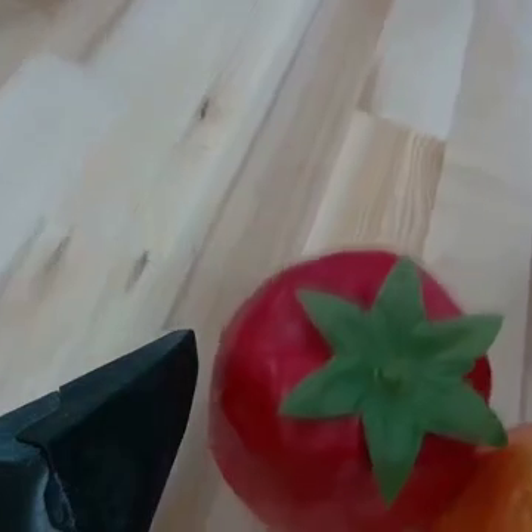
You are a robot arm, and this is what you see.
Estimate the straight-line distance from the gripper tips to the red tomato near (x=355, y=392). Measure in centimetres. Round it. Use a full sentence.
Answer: The Euclidean distance from the gripper fingertips to the red tomato near (x=355, y=392) is 2 centimetres.
